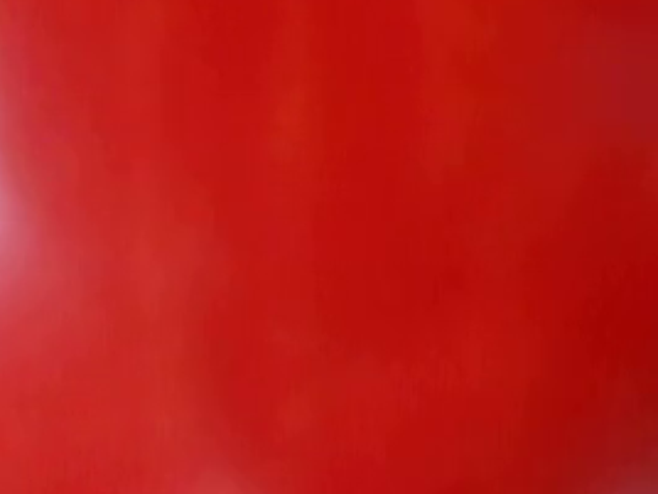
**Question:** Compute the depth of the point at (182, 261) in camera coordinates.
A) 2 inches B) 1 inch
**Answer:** A)

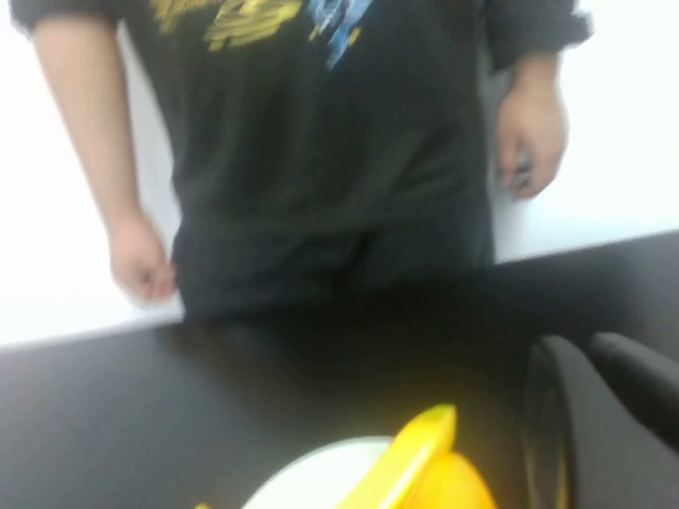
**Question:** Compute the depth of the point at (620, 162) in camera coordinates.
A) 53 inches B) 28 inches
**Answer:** B)

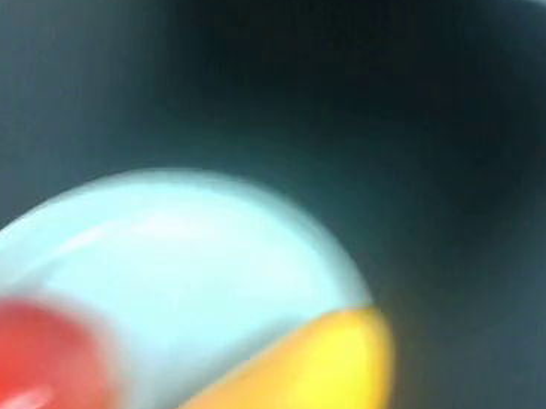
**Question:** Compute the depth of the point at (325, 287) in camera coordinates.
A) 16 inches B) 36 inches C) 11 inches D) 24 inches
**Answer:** A)

